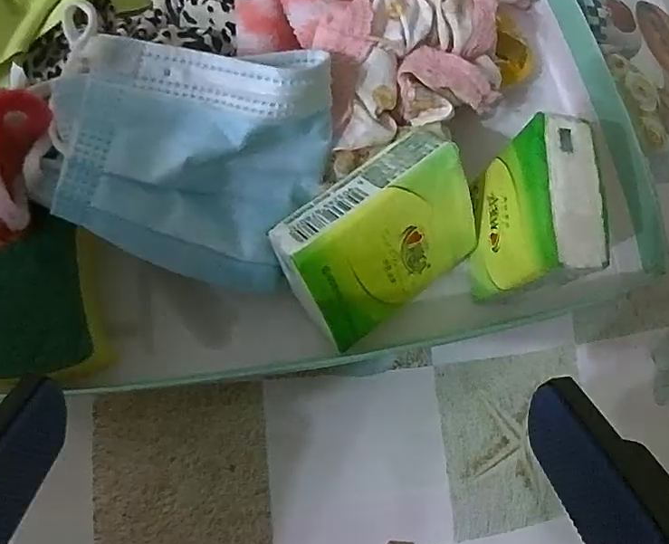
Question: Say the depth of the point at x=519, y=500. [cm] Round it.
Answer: 19 cm.

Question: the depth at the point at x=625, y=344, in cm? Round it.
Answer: 21 cm.

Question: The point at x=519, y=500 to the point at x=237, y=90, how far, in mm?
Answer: 171 mm.

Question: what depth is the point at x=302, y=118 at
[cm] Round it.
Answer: 16 cm.

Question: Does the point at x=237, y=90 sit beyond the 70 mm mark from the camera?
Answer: Yes.

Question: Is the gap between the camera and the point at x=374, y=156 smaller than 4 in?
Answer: No.

